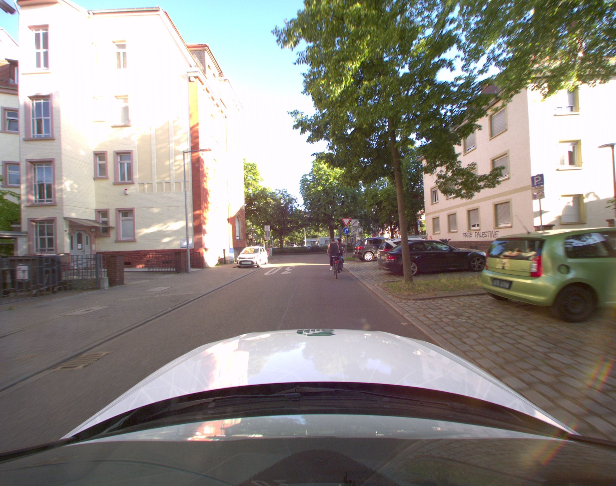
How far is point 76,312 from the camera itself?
563 cm

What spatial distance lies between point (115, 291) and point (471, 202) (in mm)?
22036

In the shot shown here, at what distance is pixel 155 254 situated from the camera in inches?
625

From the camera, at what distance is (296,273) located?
11.5 m

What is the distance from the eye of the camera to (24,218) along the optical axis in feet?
57.1

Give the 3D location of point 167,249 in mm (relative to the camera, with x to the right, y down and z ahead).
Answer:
(-9972, 523, 15920)

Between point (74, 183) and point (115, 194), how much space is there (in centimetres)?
204

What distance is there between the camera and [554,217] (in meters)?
12.8

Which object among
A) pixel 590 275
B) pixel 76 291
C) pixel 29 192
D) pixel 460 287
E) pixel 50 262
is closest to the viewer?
pixel 590 275

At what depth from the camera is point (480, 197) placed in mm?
16907

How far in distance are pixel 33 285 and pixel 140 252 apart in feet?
29.7

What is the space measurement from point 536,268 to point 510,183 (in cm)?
1395

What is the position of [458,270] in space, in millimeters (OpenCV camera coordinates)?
(5878, 1163, 9246)

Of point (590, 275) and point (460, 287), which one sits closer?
point (590, 275)

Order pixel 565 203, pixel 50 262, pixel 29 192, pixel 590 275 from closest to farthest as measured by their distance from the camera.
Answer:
1. pixel 590 275
2. pixel 50 262
3. pixel 565 203
4. pixel 29 192

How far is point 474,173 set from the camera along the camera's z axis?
631 cm

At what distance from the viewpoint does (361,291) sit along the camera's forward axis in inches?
281

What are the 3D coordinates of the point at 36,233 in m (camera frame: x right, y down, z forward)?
(-17.00, -0.50, 14.19)

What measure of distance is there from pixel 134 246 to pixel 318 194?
72.5 ft

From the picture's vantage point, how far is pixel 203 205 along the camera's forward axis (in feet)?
53.6

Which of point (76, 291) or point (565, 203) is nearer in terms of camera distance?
point (76, 291)

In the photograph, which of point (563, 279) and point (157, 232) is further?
point (157, 232)

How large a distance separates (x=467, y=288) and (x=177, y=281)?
10.9 meters
